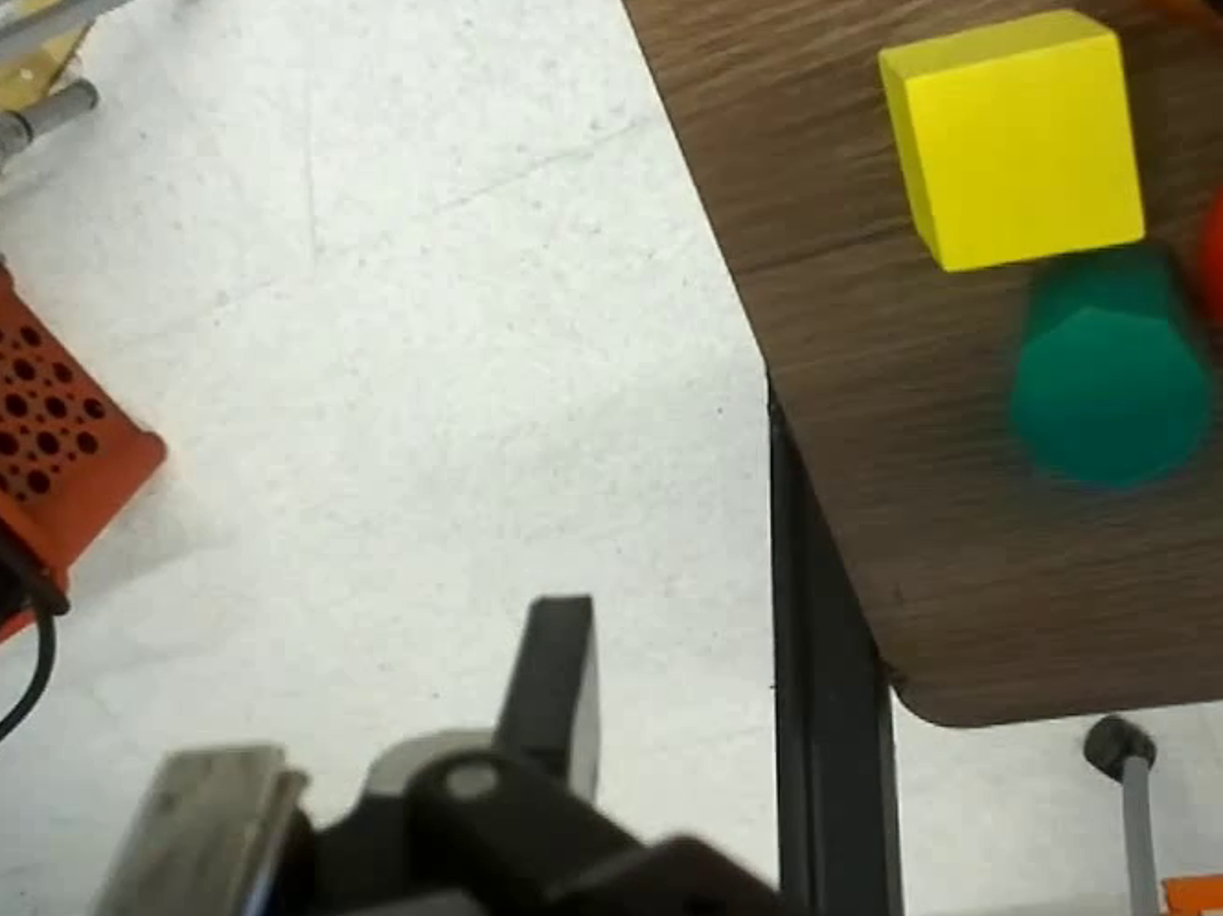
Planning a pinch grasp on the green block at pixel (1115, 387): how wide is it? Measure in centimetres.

3.6

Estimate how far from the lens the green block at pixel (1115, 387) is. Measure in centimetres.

26.1

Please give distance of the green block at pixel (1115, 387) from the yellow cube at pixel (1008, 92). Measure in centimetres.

5.9

